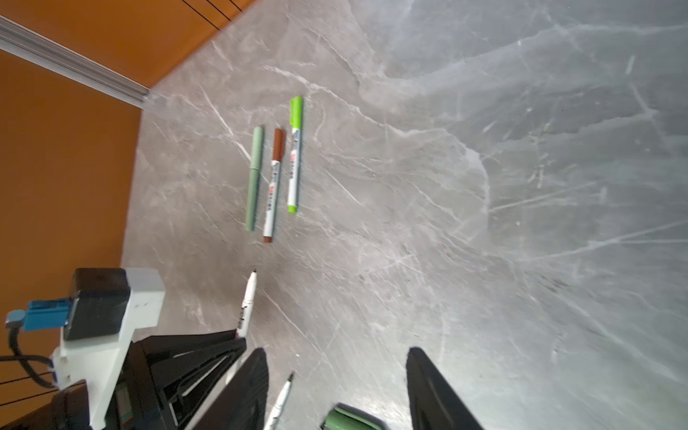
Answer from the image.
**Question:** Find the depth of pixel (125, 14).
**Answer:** It's roughly 493 mm from the lens.

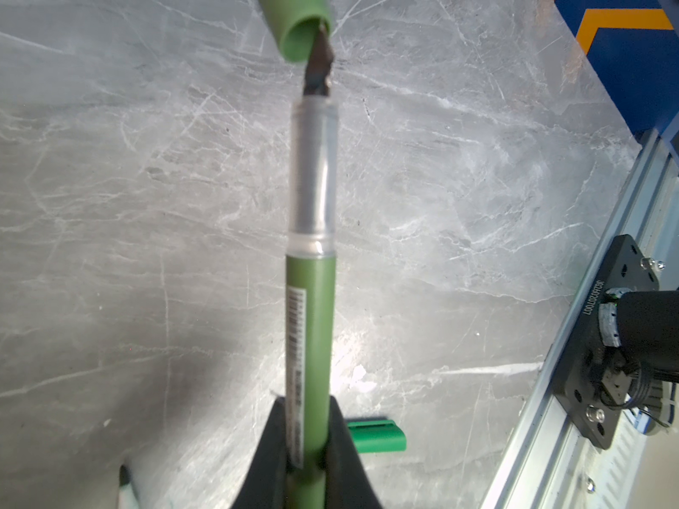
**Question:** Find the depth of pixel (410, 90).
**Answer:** It's roughly 232 mm from the lens.

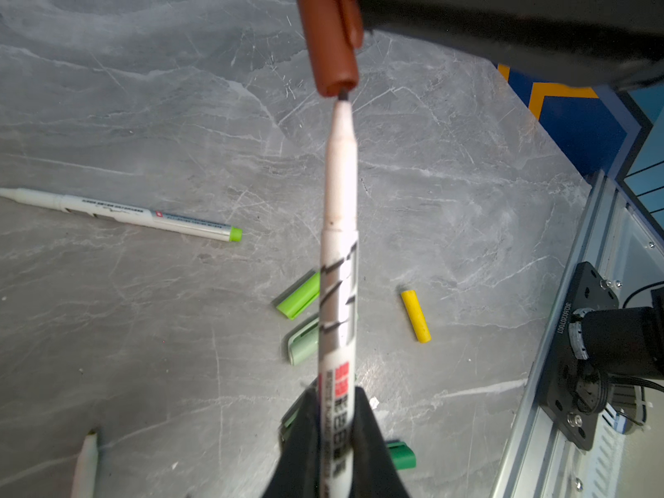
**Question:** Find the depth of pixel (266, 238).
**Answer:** It's roughly 212 mm from the lens.

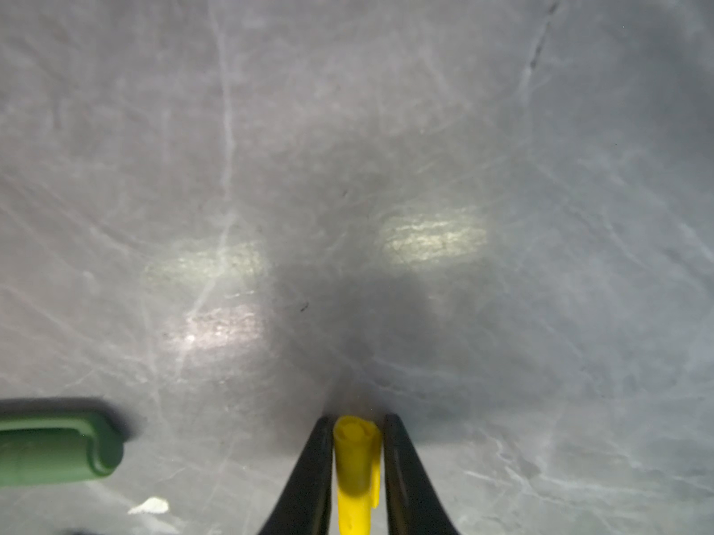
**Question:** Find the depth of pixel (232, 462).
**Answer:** It's roughly 100 mm from the lens.

